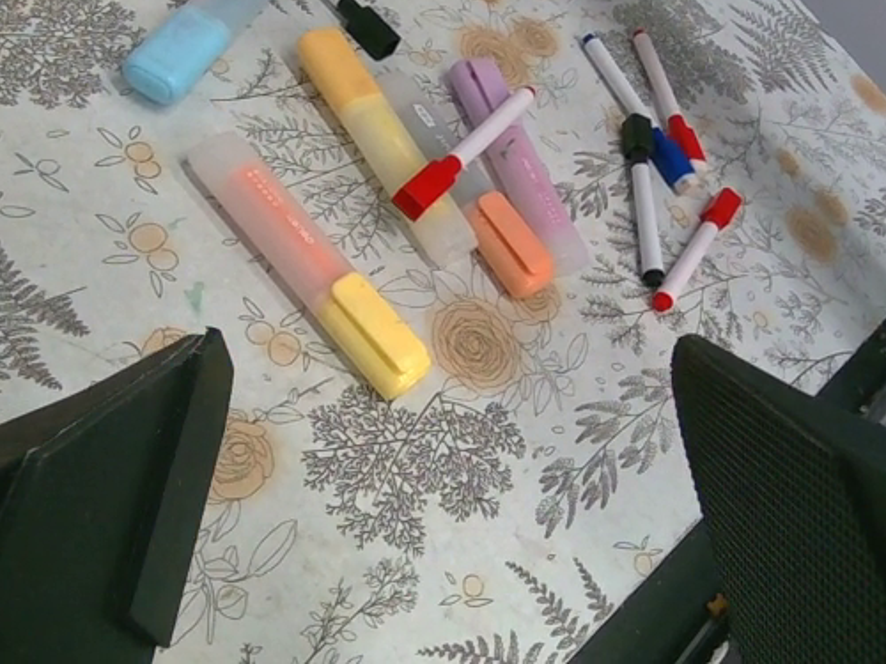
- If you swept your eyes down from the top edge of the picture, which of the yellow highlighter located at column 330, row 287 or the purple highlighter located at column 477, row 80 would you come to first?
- The purple highlighter
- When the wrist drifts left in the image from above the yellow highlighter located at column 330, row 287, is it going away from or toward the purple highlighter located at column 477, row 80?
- Away from
